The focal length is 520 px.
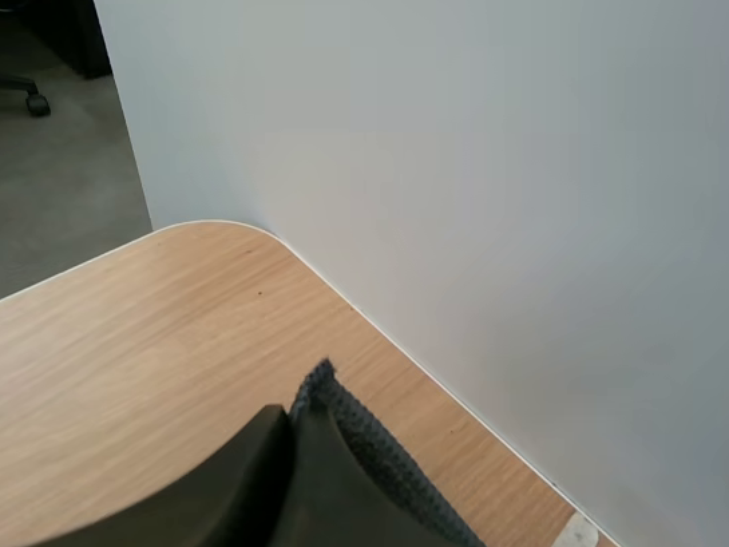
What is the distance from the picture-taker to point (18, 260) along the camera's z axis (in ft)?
3.620

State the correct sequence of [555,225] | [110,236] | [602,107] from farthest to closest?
[110,236] → [555,225] → [602,107]

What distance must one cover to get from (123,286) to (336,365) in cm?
10.0

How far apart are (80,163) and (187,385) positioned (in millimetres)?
1370

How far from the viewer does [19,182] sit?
4.147 feet

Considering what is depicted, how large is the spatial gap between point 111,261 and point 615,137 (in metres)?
0.208

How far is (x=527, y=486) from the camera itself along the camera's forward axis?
18.5cm

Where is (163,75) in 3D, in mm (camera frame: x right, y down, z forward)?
(-97, -96, 250)

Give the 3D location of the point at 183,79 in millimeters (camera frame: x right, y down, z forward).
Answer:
(-83, -89, 237)

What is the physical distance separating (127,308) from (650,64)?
20.1cm

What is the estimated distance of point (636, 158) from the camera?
0.362 feet

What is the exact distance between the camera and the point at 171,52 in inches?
9.13

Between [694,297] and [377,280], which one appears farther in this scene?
[377,280]

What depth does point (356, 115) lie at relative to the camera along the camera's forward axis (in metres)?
0.166

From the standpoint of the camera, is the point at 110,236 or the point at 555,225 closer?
the point at 555,225

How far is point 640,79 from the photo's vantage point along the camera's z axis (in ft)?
0.335

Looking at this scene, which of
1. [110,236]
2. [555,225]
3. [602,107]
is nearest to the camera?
[602,107]

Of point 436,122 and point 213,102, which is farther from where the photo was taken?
point 213,102

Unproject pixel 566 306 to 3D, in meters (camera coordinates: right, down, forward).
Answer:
(0.055, 0.009, 0.143)

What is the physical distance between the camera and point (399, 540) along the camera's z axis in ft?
0.199

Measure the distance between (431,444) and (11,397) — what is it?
154mm

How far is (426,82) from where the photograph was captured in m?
0.140

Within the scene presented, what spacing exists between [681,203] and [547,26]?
46 millimetres
